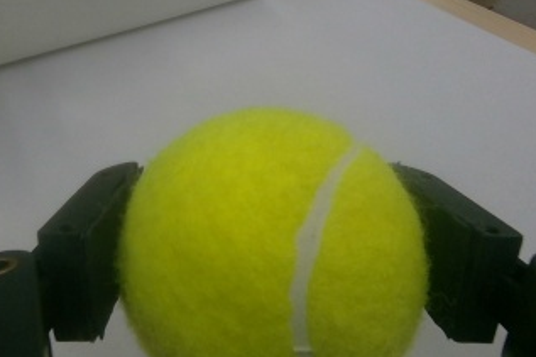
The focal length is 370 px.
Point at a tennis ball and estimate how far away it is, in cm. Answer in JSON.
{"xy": [274, 266], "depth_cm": 6.4}
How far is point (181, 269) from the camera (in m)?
0.066
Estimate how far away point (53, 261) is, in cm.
6.5
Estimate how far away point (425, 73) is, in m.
0.287
